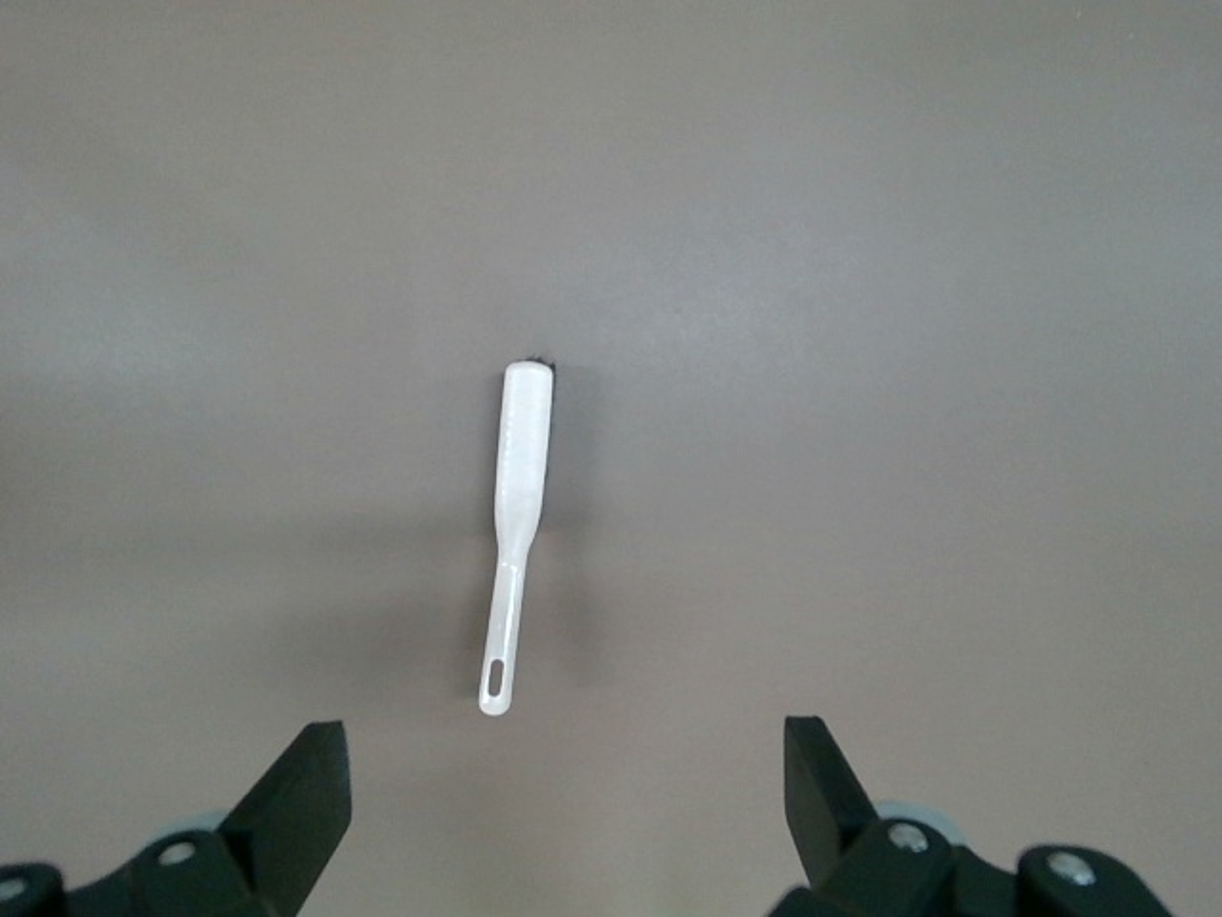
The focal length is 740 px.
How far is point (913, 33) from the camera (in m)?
0.606
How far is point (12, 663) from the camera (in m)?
0.643
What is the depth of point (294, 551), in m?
0.639
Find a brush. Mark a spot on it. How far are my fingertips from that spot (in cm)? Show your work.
Where the fingertips would meet: at (567, 730), depth ≈ 16.4 cm
Brush: at (514, 507), depth ≈ 59.4 cm
Forward = object depth - fingertip depth = 59.4 - 16.4 = 43.0 cm
Right of the fingertips ≈ -7.0 cm
Down from the fingertips ≈ -2.3 cm
Total distance = sqrt(forward^2 + right^2 + down^2) = sqrt(43.0^2 + (-7.0)^2 + (-2.3)^2) = 43.6 cm
